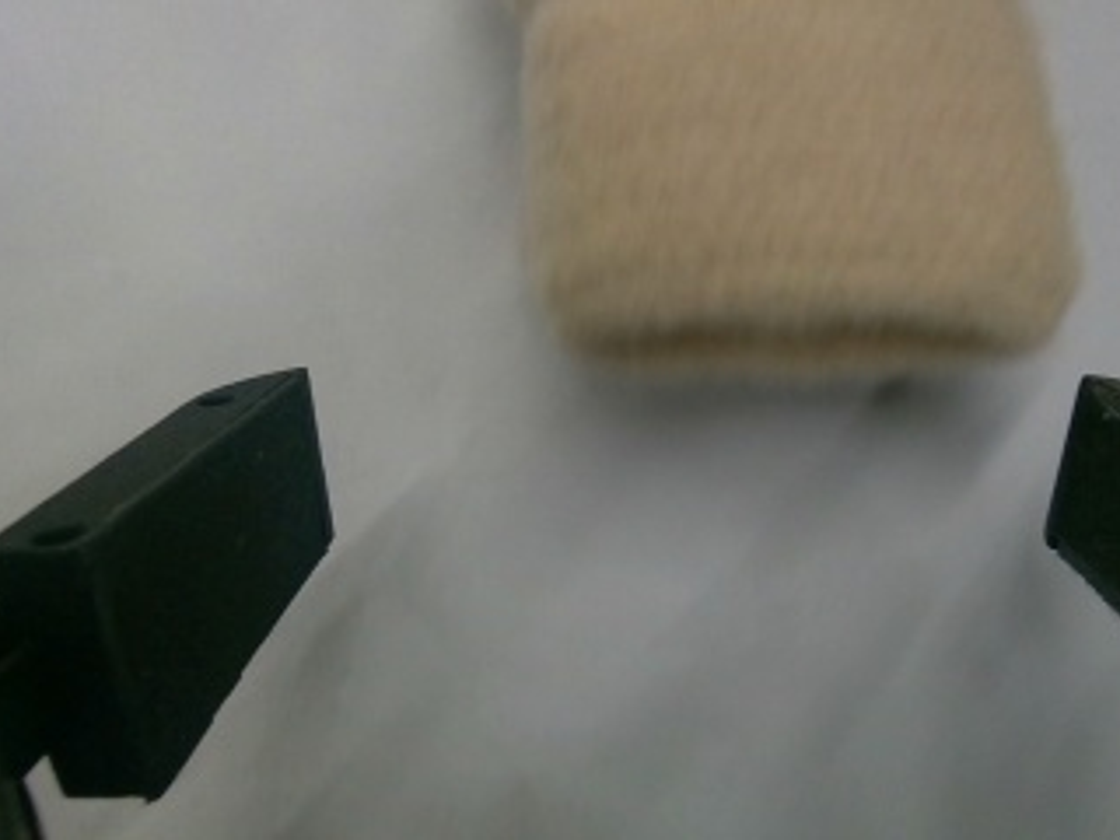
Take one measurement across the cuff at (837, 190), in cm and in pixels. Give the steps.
Actual size ≈ 7.3 cm
Endpoints: (526, 190), (1069, 190)
Size in pixels = 1069 − 526 = 543 px
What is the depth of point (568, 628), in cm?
10.9
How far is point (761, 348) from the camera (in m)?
0.099
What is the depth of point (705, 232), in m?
0.090
